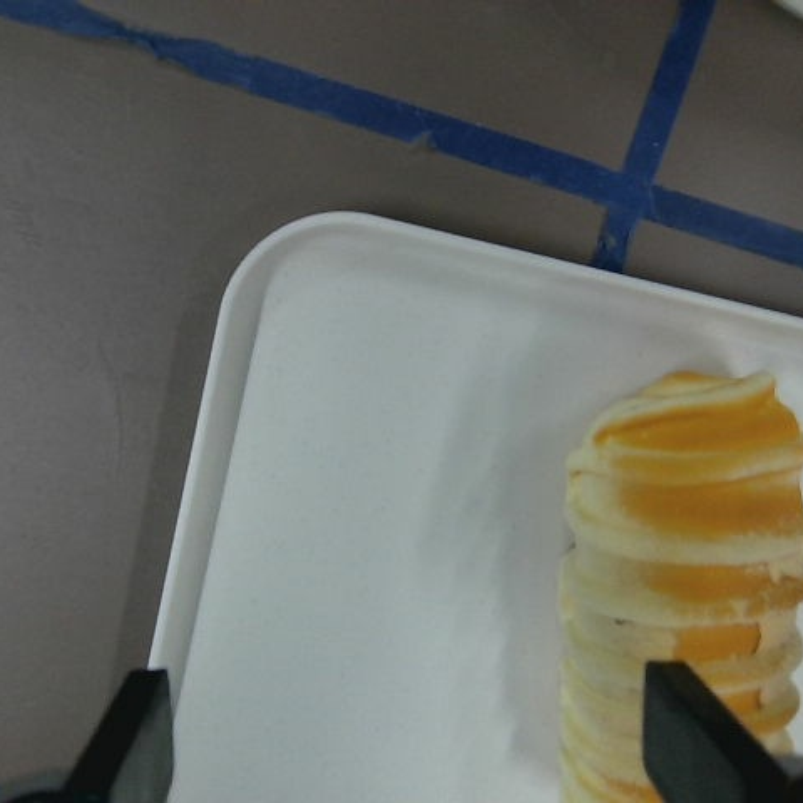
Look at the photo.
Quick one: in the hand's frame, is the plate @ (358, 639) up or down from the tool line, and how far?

down by 2.6 cm

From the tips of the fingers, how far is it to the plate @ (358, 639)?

roughly 8.6 cm

